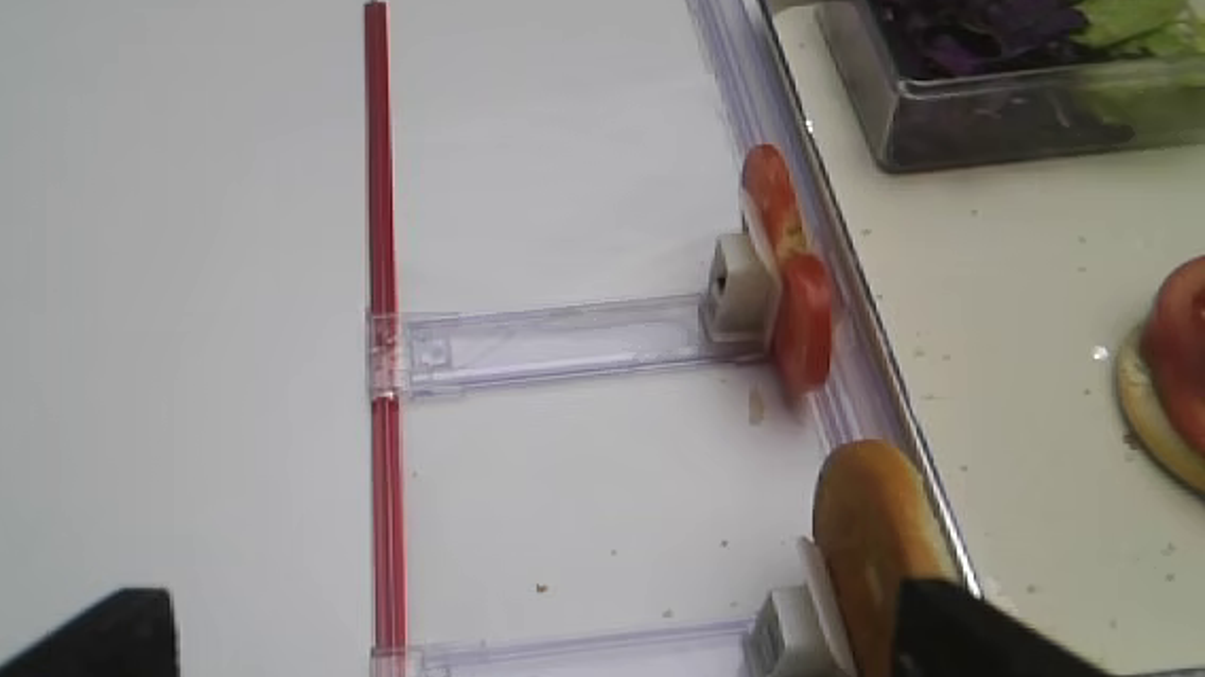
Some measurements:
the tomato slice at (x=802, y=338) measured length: 4.9 centimeters
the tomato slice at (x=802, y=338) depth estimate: 35.2 centimeters
